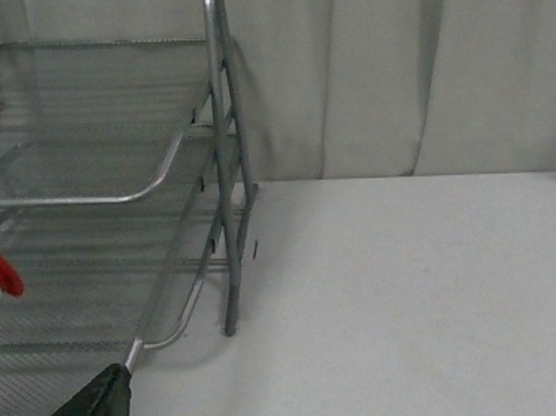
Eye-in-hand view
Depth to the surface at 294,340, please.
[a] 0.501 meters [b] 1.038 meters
a
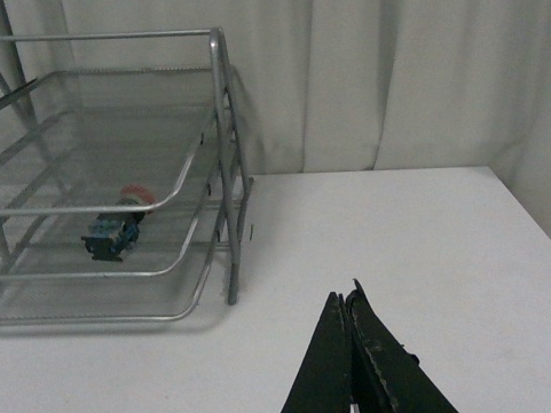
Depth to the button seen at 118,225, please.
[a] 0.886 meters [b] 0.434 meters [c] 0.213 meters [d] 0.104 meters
b
